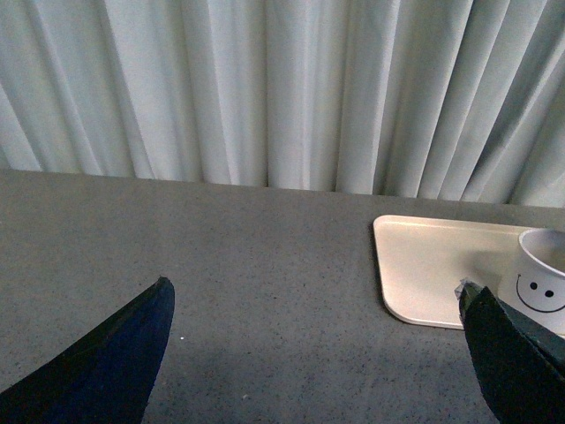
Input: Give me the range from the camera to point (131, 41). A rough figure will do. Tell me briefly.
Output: Point (131, 41) appears at a camera distance of 22 in.
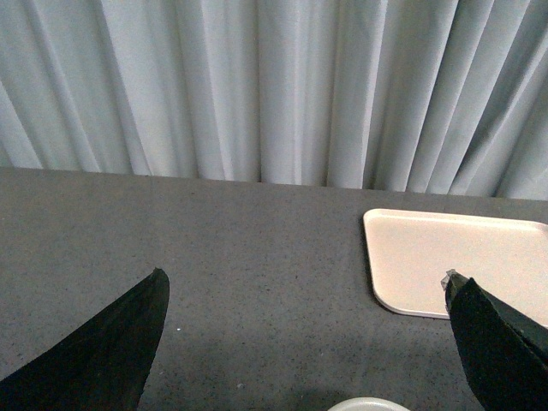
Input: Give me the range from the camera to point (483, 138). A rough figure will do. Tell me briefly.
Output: Point (483, 138) appears at a camera distance of 23 in.
